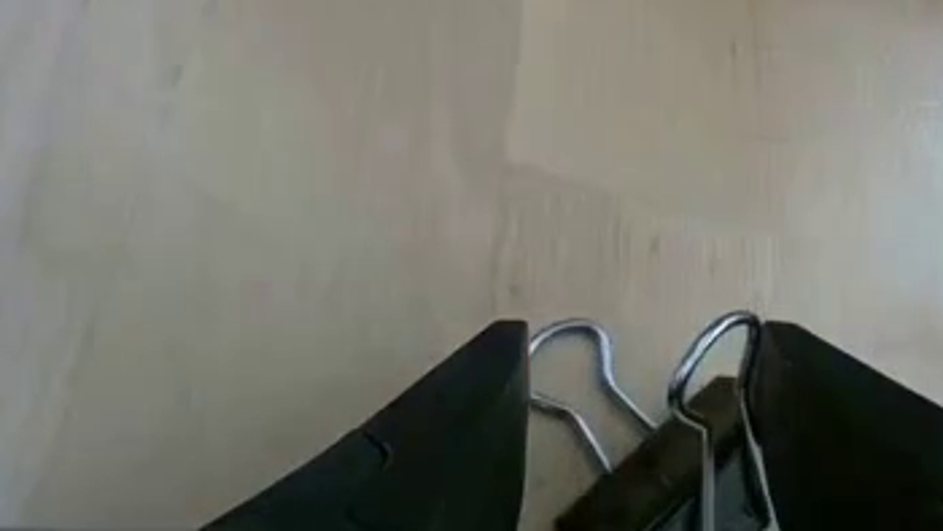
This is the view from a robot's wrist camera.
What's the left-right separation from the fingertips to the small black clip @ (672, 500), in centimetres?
right: 0.6 cm
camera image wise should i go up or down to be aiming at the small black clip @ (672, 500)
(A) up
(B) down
(B) down
